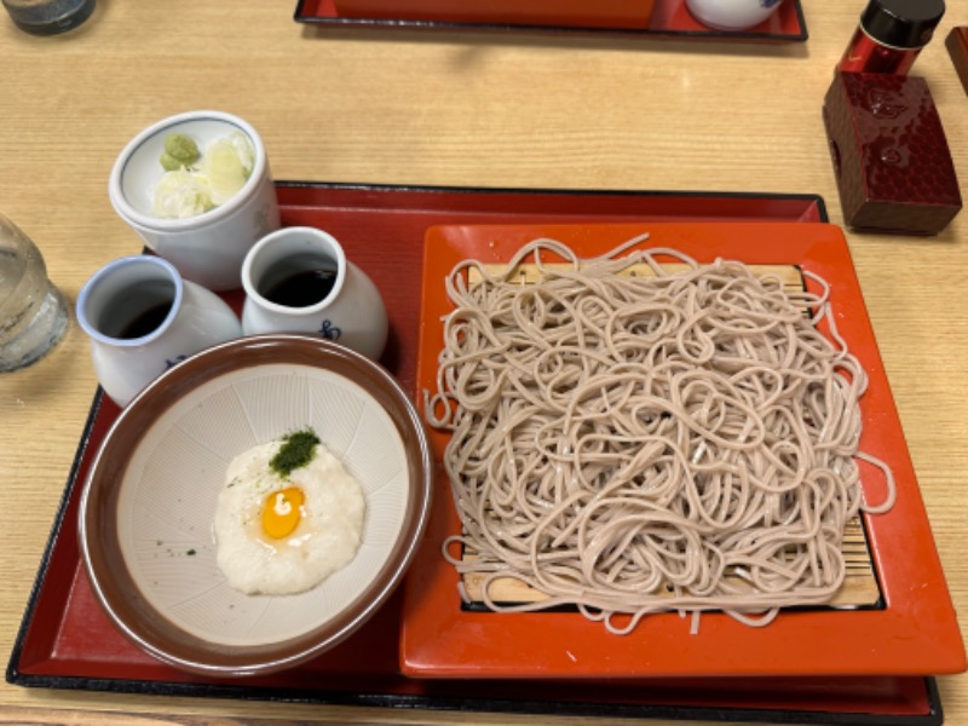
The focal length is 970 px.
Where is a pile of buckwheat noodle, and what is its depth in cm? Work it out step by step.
Position in the image: (650, 434)
Opposite edges: (439, 369), (889, 507)
Apparent size = sqrt((889 - 439)**2 + (507 - 369)**2) = 471 px
True size ~ 22.2 cm
Depth = focal length * true size / apparent size = 970 * 22.2 / 471 = 45.7 cm
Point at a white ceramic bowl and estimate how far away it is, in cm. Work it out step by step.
Position in the image: (188, 483)
Opposite edges: (113, 621), (389, 376)
Apparent size = sqrt((389 - 113)**2 + (621 - 376)**2) = 369 px
True size ~ 16.1 cm
Depth = focal length * true size / apparent size = 970 * 16.1 / 369 = 42.3 cm
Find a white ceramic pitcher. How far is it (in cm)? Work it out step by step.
Position in the image: (148, 322)
Opposite edges: (87, 334), (226, 304)
Apparent size = sqrt((226 - 87)**2 + (334 - 304)**2) = 142 px
True size ~ 6.5 cm
Depth = focal length * true size / apparent size = 970 * 6.5 / 142 = 44.4 cm
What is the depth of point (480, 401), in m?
0.466
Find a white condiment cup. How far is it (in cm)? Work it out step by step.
Position in the image: (209, 229)
Opposite edges: (142, 131), (240, 286)
Apparent size = sqrt((240 - 142)**2 + (286 - 131)**2) = 183 px
True size ~ 9.0 cm
Depth = focal length * true size / apparent size = 970 * 9.0 / 183 = 47.7 cm
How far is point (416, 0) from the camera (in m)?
0.608
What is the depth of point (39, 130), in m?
0.602
